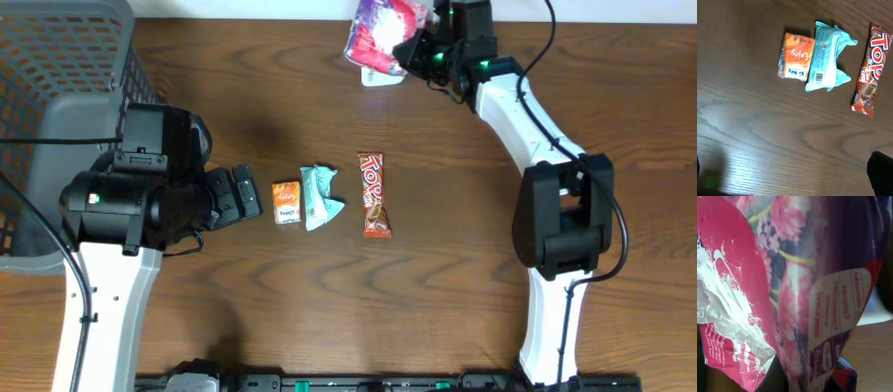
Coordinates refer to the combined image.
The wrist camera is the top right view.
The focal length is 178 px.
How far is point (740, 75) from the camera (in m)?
0.316
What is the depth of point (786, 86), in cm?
33.8
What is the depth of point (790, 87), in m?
0.340
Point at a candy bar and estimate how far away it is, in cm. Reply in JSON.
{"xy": [870, 69], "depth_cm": 35.0}
